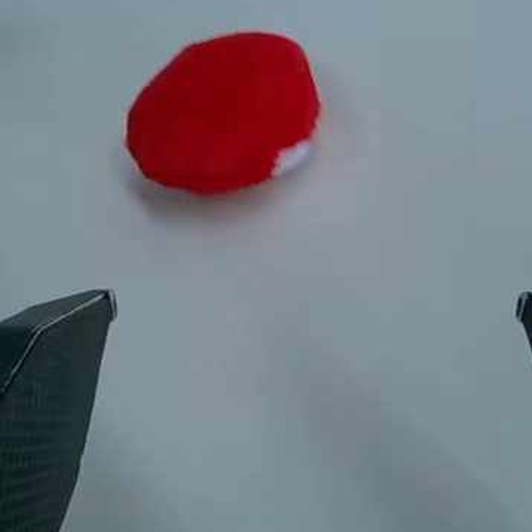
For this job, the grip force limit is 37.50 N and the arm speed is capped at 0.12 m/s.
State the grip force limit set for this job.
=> The grip force limit is 37.50 N.
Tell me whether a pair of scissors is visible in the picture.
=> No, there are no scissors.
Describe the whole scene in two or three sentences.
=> A fuzzy, rounded red object with a small white patch rests on a plain, pale surface. Dark gripper fingers show at the left and right edges of the view, and the image is slightly blurry.
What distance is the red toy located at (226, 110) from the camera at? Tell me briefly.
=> It's about 0.186 m away.
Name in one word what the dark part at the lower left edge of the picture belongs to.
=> Gripper
